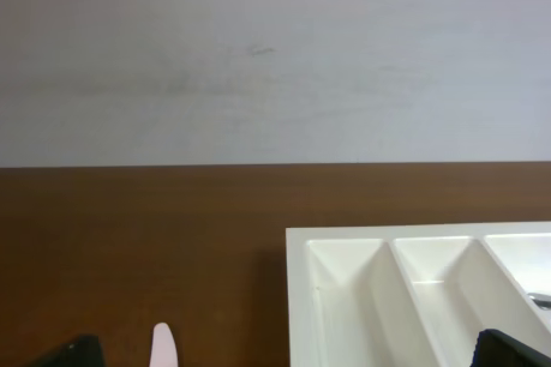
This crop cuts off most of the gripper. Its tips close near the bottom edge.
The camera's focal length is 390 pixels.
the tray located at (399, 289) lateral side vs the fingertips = right
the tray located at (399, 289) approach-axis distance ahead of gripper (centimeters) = 18.6
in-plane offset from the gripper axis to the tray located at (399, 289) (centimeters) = right: 8.7, down: 12.1
